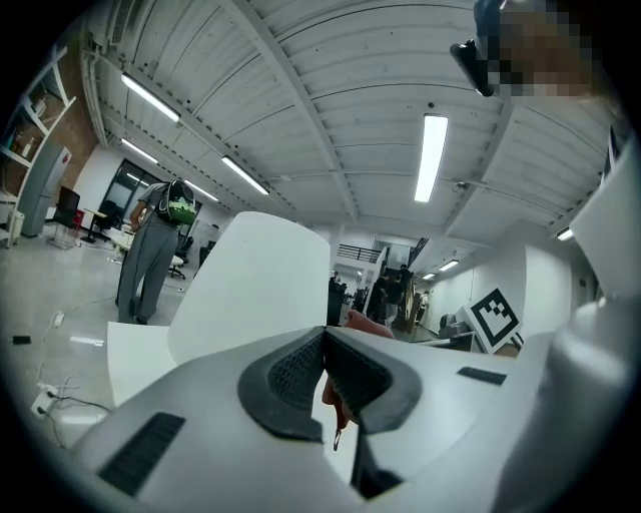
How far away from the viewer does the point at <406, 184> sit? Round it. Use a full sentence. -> From the lens, the point at <406, 184> is about 2.1 m away.
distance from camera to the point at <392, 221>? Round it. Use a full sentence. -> The point at <392, 221> has a depth from the camera of 3.2 m.
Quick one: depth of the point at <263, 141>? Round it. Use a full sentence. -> The distance from the camera to the point at <263, 141> is 2.0 m.
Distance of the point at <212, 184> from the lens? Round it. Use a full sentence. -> Relative to the camera, the point at <212, 184> sits at a depth of 3.7 m.
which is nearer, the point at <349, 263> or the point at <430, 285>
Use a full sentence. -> In the depth comparison of the point at <349, 263> and the point at <430, 285>, the closer one is the point at <430, 285>.
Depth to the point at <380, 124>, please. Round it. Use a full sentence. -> The distance between the lens and the point at <380, 124> is 1.3 m.
